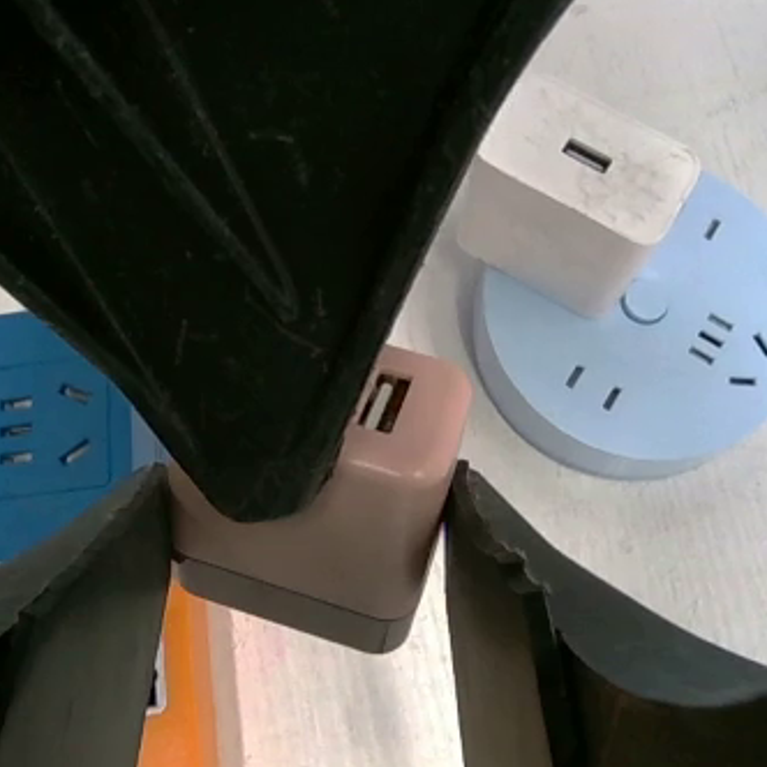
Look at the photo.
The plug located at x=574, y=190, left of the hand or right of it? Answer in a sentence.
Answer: From the hand's current position, the plug located at x=574, y=190 is to the right.
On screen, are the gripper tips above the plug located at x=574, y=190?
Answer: No.
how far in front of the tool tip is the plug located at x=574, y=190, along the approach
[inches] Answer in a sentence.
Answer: Along the tool axis, the plug located at x=574, y=190 sits beyond the tool tip by 4.0 in.
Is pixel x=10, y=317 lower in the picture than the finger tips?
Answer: No.
